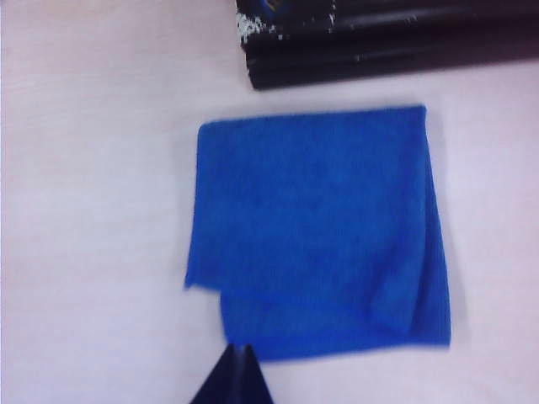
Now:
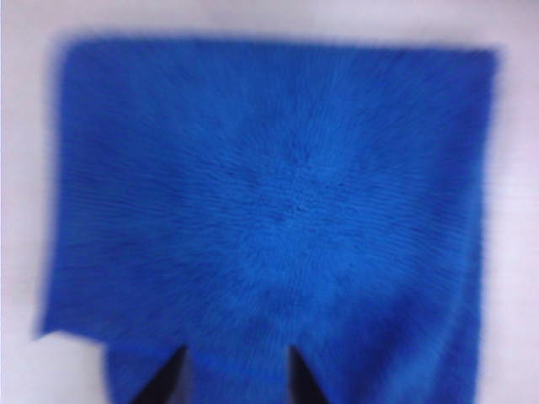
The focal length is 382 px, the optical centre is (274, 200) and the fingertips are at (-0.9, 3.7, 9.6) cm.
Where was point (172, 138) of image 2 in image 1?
[255, 169]
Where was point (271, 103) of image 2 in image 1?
[304, 146]
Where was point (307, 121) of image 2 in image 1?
[324, 153]
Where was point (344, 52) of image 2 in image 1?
[339, 115]
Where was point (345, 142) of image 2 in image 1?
[346, 161]
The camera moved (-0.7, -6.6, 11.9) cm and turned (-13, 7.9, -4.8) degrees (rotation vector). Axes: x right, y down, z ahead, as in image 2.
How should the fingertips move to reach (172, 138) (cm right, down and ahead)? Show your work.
Same point in image 1: (255, 169)
Lens distortion: small
With the camera's turn undone = (255, 169) rotated by (13, -7.9, 4.8) degrees = (206, 73)
Parallax in y = 73 − 138 = -65 px
Pixels from centre = 73 − 200 = -127 px
Depth = (focal length × move down − pixels from centre × move ahead) / parallax = (382 × (-6.6) − (-127) × 11.9) / (-65) = (-2521.2 − (-1511.3)) / (-65) = -1009.9 / (-65) = 15.5 cm
Right of the camera = (x − centre x) × depth / focal length = (172 − 274) × 15.5 / 382 = -4.1 cm
Down from the camera = (y − centre y) × depth / focal length = (138 − 200) × 15.5 / 382 = -2.5 cm
From the fingertips = (right, down, depth) − fingertips = (-4.1, -2.5, 15.5) − (-0.9, 3.7, 9.6) = (-3.2, -6.2, 5.9) cm
If I closed now, would that point be between the fingertips? no
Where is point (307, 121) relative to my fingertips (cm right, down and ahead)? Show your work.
Same point in image 1: (324, 153)
Lens distortion: small
With the camera's turn undone = (324, 153) rotated by (13, -7.9, 4.8) degrees = (280, 64)
Parallax in y = 64 − 121 = -57 px
Pixels from centre = 64 − 200 = -136 px
Depth = (focal length × move down − pixels from centre × move ahead) / parallax = (382 × (-6.6) − (-136) × 11.9) / (-57) = (-2521.2 − (-1618.4)) / (-57) = -902.8 / (-57) = 15.8 cm
Right of the camera = (x − centre x) × depth / focal length = (307 − 274) × 15.8 / 382 = 1.4 cm
Down from the camera = (y − centre y) × depth / focal length = (121 − 200) × 15.8 / 382 = -3.3 cm
From the fingertips = (right, down, depth) − fingertips = (1.4, -3.3, 15.8) − (-0.9, 3.7, 9.6) = (2.3, -7.0, 6.2) cm
If I closed now, would that point be between the fingertips? no
